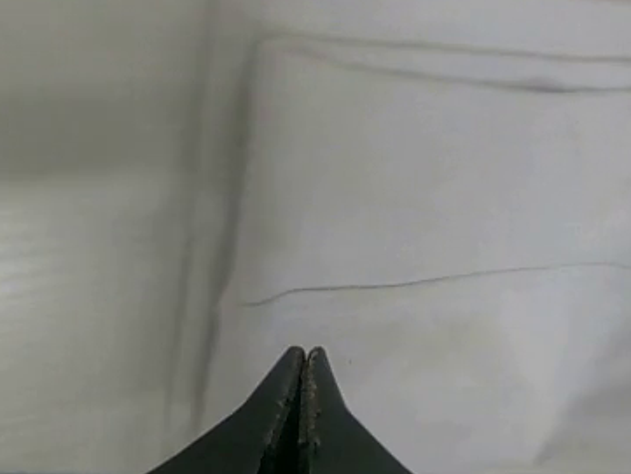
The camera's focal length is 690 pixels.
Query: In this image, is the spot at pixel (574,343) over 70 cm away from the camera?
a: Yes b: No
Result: b: No
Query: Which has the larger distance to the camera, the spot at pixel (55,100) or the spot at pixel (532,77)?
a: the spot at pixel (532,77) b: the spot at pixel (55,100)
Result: a: the spot at pixel (532,77)
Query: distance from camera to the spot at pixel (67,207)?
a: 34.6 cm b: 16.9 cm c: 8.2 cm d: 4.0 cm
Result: b: 16.9 cm
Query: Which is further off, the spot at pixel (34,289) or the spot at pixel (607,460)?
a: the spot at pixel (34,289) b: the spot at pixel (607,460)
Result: b: the spot at pixel (607,460)
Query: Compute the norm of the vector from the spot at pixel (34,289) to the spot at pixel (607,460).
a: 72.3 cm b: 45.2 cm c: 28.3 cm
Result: c: 28.3 cm
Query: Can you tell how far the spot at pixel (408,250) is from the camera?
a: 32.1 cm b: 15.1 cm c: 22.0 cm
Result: c: 22.0 cm
